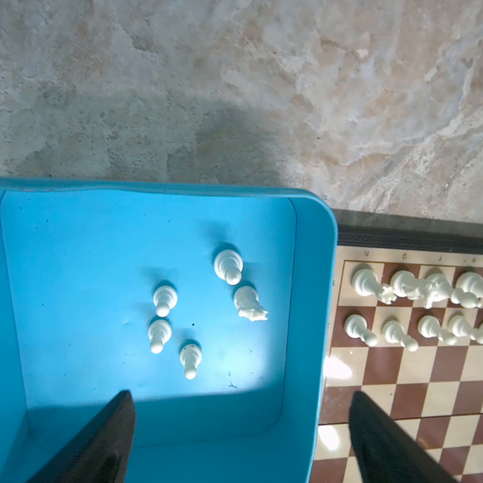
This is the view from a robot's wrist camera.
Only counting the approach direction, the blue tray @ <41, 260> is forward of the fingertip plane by 0.086 metres.
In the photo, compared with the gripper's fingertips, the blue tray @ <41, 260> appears higher.
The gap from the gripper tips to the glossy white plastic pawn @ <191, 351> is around 0.103 metres.
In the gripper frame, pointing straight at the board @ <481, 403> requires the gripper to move down.
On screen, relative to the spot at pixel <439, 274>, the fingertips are lower.
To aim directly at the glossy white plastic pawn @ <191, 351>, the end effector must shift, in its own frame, down.
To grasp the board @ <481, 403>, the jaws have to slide right.
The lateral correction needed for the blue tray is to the left.
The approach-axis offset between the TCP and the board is 0.093 metres.
